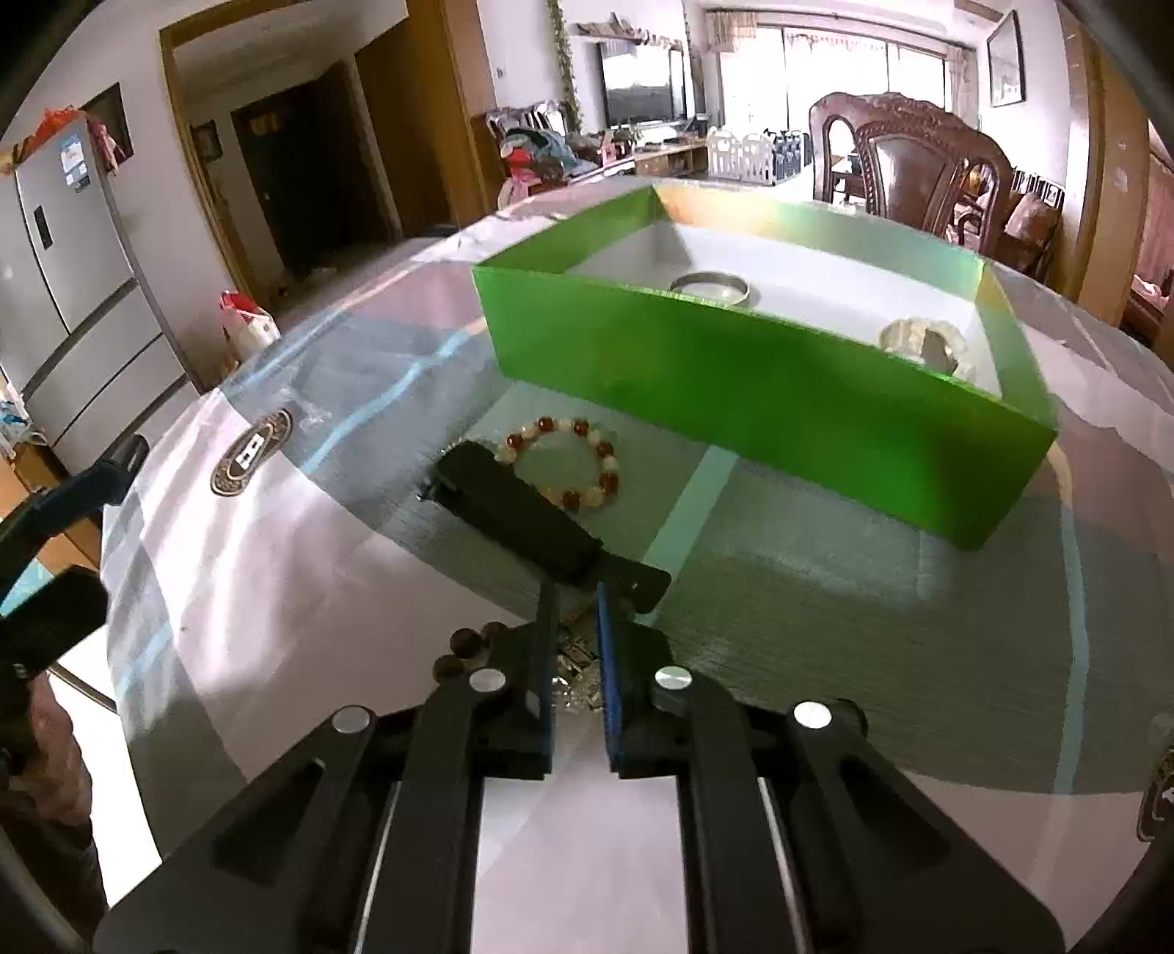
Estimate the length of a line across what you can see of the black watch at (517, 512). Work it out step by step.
Actual span ≈ 9.9 cm
Edge pixels: (436, 461), (658, 602)
Span in the image = √((658 − 436)² + (602 − 461)²) = 263 px
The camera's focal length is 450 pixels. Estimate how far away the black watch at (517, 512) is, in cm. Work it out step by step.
Distance from the camera = focal length × actual span / span in the image = 450 × 9.9 / 263 = 16.9 cm
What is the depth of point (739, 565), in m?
0.162
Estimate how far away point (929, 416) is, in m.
0.122
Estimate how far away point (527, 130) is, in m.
2.404
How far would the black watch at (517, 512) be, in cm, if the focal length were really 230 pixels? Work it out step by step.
Distance from the camera = focal length × actual span / span in the image = 230 × 9.9 / 263 = 8.7 cm
